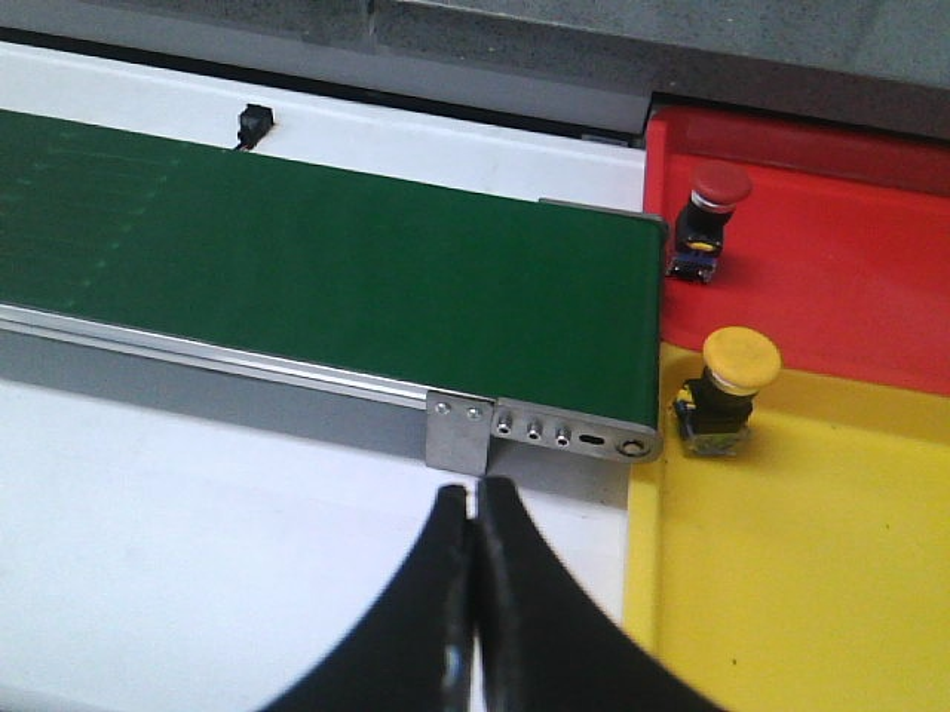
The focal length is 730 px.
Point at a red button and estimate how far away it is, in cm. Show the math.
Position in the image: (720, 181)
Opposite edges: (692, 182), (750, 182)
Apparent size = 750 − 692 = 58 px
Physical size ≈ 3.5 cm
Distance from the camera = focal length × physical size / apparent size = 730 × 3.5 / 58 = 44.1 cm
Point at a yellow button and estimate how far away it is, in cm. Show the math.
Position in the image: (744, 359)
Opposite edges: (722, 328), (760, 386)
Apparent size = √((760 − 722)² + (386 − 328)²) = 69 px
Physical size ≈ 3.6 cm
Distance from the camera = focal length × physical size / apparent size = 730 × 3.6 / 69 = 38.1 cm
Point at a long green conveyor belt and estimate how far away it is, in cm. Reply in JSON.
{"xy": [394, 289], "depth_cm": 39.0}
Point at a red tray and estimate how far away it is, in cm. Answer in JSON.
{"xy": [836, 260], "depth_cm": 52.4}
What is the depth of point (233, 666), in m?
0.328
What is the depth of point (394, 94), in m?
0.616
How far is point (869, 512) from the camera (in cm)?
39.5
